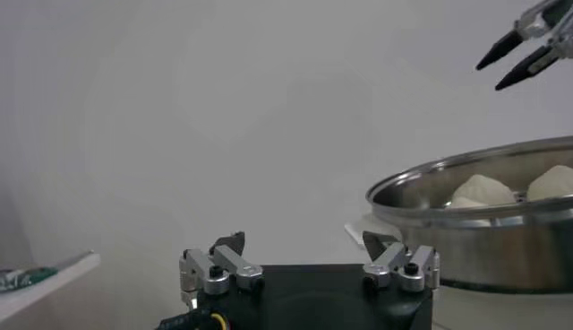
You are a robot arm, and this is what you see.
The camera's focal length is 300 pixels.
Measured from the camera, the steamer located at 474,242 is 0.241 metres away.
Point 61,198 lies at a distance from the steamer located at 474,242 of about 0.803 metres.
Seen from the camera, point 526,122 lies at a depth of 0.637 metres.
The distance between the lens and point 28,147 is 0.663 metres.
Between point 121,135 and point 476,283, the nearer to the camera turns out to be point 476,283.
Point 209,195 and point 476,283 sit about 0.538 metres from each other.
